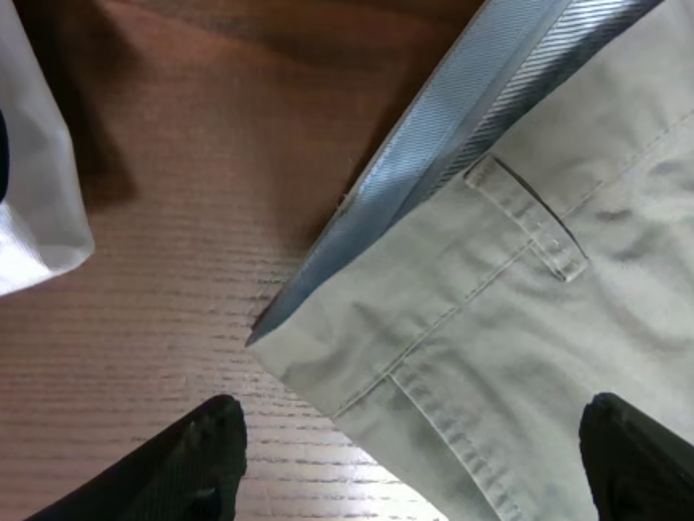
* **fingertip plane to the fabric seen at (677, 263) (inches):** 3.5
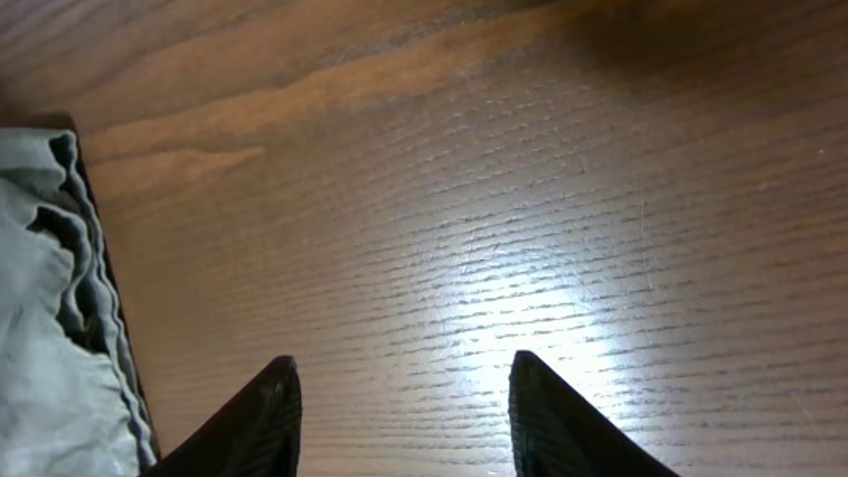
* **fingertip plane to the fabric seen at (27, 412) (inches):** 5.6
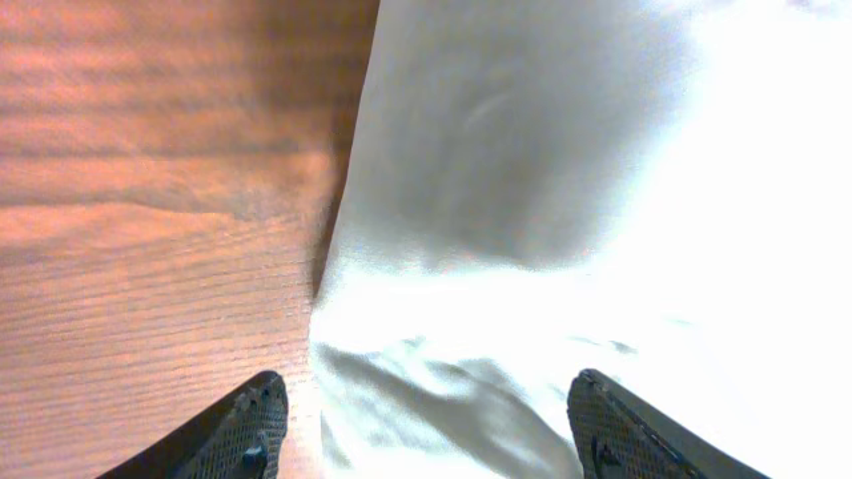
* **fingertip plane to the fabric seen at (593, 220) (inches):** 2.9
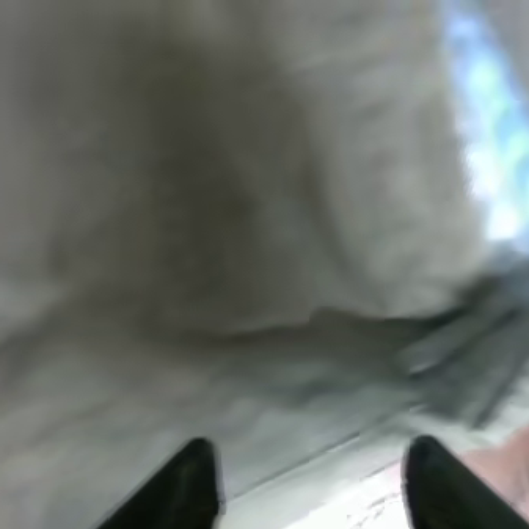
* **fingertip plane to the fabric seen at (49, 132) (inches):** 5.2
